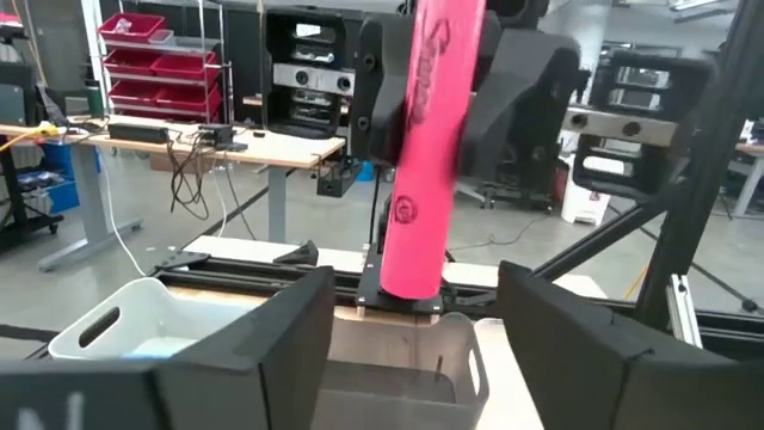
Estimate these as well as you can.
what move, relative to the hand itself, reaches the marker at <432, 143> 0.1 in right, then 1.6 in up, then 0.0 in forward
